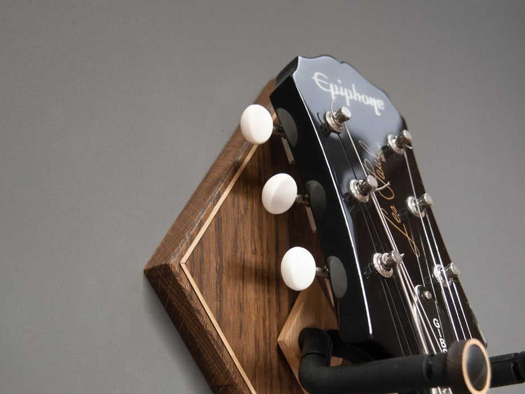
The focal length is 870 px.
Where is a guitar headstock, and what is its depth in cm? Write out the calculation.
Position in the image: (370, 213)
Endpoints: (310, 59), (425, 350)
Apparent span = √((425 - 310)² + (350 - 59)²) = 313 px
Actual span ≈ 13.2 cm
Distance from the camera = focal length · actual span / apparent span = 870 · 13.2 / 313 = 36.7 cm
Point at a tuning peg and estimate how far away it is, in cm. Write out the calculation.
Position in the image: (300, 269)
Endpoints: (288, 249), (310, 285)
Apparent span = √((310 - 288)² + (285 - 249)²) = 42 px
Actual span ≈ 1.6 cm
Distance from the camera = focal length · actual span / apparent span = 870 · 1.6 / 42 = 33.1 cm
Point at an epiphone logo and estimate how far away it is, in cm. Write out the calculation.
Position in the image: (347, 92)
Endpoints: (312, 77), (384, 108)
Apparent span = √((384 - 312)² + (108 - 77)²) = 78 px
Actual span ≈ 3.5 cm
Distance from the camera = focal length · actual span / apparent span = 870 · 3.5 / 78 = 39.0 cm
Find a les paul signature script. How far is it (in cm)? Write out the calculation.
Position in the image: (386, 191)
Endpoints: (360, 140), (416, 256)
Apparent span = √((416 - 360)² + (256 - 140)²) = 129 px
Actual span ≈ 5.8 cm
Distance from the camera = focal length · actual span / apparent span = 870 · 5.8 / 129 = 39.1 cm
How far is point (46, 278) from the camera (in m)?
0.333
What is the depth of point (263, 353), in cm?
37.2
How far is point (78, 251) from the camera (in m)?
0.343
